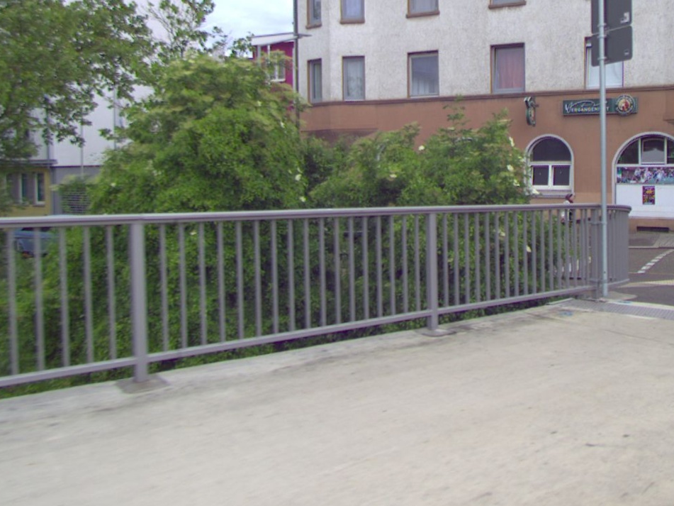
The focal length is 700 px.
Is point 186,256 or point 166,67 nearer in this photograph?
point 186,256

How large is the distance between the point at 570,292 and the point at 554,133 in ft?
63.4

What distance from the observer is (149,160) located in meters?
11.4

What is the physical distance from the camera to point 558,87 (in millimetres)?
23416

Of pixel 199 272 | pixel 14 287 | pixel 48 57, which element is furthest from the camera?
pixel 48 57

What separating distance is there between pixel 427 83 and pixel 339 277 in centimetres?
1528

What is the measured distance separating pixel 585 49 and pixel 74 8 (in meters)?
16.9

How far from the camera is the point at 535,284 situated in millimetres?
9707

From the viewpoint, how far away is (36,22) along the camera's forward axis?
65.8 ft

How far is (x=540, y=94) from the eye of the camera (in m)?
23.9

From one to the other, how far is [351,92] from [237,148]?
1683 cm

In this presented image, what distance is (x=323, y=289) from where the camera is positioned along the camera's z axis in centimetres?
1229

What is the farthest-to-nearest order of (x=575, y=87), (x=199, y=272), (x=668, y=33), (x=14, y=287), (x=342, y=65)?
(x=342, y=65) → (x=575, y=87) → (x=668, y=33) → (x=14, y=287) → (x=199, y=272)

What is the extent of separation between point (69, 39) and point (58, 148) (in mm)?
16399

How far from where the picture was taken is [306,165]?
1322 centimetres

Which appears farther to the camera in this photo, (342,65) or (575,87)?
(342,65)

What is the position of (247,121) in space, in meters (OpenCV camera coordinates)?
(-1.50, -2.15, 11.99)

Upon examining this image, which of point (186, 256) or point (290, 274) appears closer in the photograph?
point (186, 256)

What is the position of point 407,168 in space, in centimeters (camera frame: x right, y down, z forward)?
(106, -122, 1047)

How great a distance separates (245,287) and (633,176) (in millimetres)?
16267

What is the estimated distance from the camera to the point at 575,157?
77.3 ft

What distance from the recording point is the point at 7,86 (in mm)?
20524

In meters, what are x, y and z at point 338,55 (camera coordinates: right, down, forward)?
(0.07, -7.56, 27.47)
